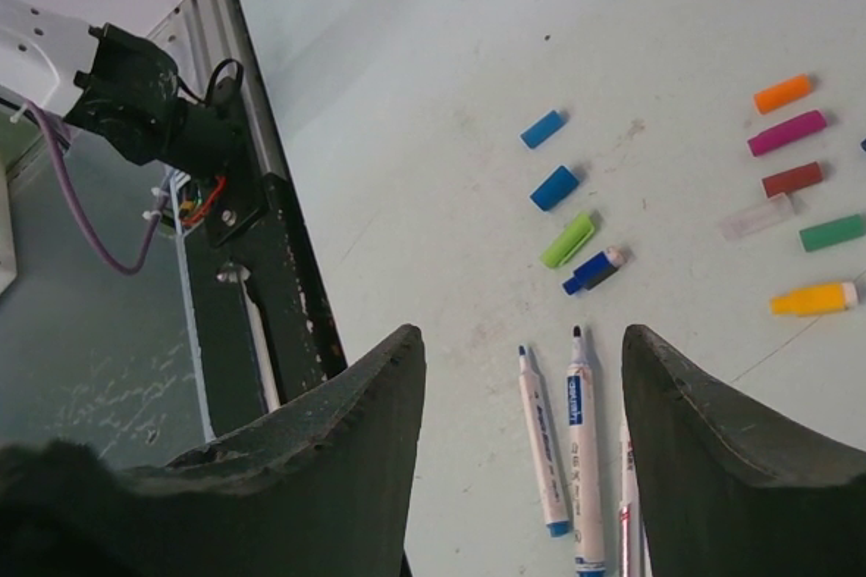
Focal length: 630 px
| the white pen at (530, 382) L-R distance from jaws | right by 4 mm |
| the blue cap at (559, 184) L-R distance from jaws | right by 24 mm |
| the orange cap at (793, 88) L-R distance from jaws | right by 157 mm |
| tool tip to the white pen at (530, 382) along axis | 106 mm |
